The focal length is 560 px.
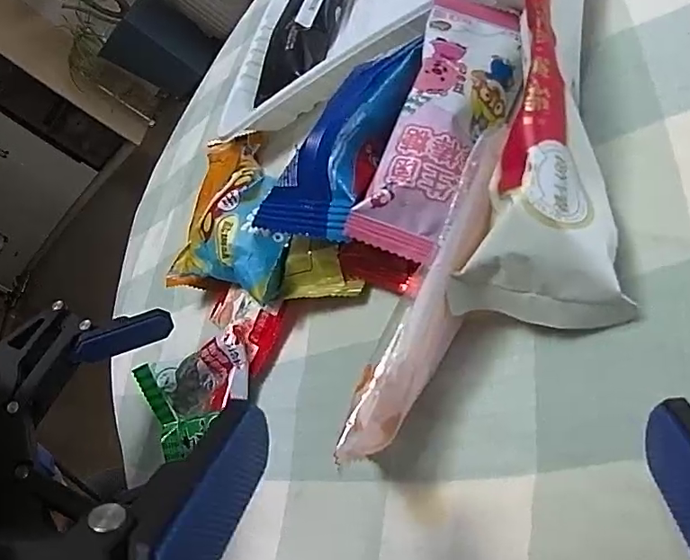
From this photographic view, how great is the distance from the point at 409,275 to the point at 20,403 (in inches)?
7.80

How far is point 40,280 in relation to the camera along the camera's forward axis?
12.482 ft

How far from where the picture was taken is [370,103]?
0.21 m

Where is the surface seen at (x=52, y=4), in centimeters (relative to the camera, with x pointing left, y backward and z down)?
(169.9, -247.1, -145.6)

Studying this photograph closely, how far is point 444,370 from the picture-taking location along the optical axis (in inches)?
7.04

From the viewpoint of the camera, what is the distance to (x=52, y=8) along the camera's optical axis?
250.7 cm

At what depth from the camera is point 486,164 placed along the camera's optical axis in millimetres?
156

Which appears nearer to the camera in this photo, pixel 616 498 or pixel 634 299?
pixel 616 498

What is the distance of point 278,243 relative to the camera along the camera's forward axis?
24.6cm

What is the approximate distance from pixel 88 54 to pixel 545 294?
10.041 feet

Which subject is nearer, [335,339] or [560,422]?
[560,422]

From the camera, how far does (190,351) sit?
12.88 inches

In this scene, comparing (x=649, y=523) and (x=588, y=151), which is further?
(x=588, y=151)

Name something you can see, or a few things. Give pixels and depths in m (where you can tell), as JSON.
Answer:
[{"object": "white packet", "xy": [550, 191], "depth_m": 0.134}, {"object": "long clear-orange packet", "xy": [425, 326]}]

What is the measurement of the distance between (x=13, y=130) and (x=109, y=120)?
2.654 ft

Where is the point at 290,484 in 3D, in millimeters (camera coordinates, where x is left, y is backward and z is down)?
(24, -211, 81)

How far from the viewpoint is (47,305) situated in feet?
10.81

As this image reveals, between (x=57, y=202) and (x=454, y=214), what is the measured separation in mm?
4123
